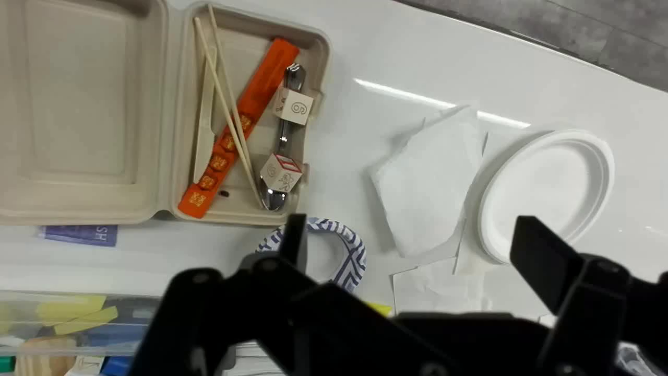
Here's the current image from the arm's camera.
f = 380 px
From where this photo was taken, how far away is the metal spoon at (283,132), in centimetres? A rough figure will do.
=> 43
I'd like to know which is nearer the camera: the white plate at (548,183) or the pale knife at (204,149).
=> pale knife
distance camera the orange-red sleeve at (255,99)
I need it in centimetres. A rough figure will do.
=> 41
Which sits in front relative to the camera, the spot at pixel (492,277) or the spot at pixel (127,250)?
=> spot at pixel (127,250)
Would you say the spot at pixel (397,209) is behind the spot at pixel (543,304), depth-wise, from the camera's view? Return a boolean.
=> false
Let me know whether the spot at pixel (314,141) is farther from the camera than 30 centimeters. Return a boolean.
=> true
